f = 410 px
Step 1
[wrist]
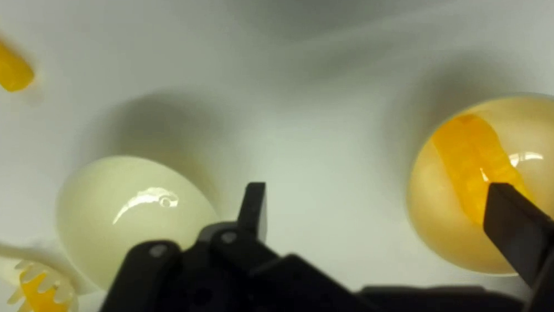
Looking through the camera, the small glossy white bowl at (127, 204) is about 9 inches away.
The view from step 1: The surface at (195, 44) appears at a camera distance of 8 inches.
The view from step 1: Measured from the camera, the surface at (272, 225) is 9 inches away.
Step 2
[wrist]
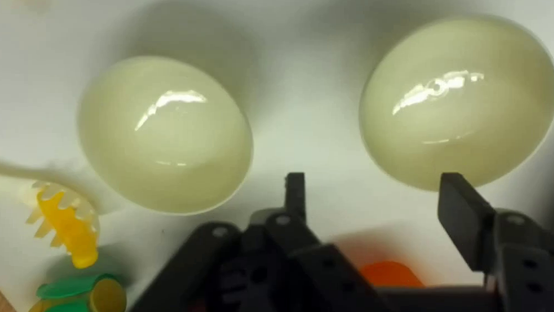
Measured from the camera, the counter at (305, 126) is 9 inches away.
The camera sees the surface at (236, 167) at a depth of 8 inches.
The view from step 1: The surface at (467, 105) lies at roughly 7 inches from the camera.
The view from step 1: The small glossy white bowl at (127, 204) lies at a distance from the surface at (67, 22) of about 4 inches.
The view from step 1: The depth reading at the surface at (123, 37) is 8 inches.
